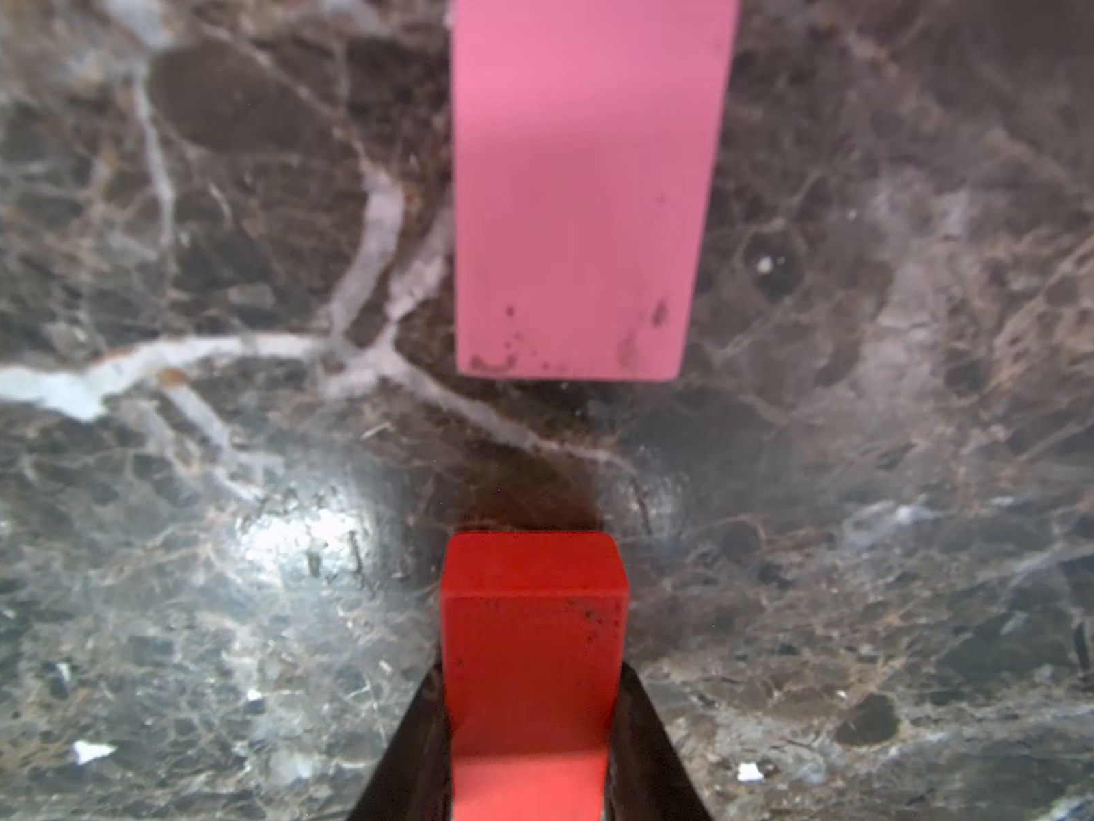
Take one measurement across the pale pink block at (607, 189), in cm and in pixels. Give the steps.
True size ≈ 2.8 cm
Endpoints: (455, 189), (708, 189)
Size in pixels = 708 - 455 = 253 px
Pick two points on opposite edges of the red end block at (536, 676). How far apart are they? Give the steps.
True size ≈ 2.9 cm
Endpoints: (444, 676), (618, 676)
Size in pixels = 618 - 444 = 174 px
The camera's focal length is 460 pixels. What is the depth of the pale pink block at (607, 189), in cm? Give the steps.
Depth = focal length × true size / size in pixels = 460 × 2.8 / 253 = 5.1 cm
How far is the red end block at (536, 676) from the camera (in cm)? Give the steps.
Depth = focal length × true size / size in pixels = 460 × 2.9 / 174 = 7.7 cm
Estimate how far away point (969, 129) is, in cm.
6.5
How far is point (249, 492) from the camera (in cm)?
7.8
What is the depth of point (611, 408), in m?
0.077
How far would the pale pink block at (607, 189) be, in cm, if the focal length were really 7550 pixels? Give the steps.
Depth = focal length × true size / size in pixels = 7550 × 2.8 / 253 = 83.6 cm
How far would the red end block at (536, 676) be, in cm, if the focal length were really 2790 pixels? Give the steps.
Depth = focal length × true size / size in pixels = 2790 × 2.9 / 174 = 46.5 cm
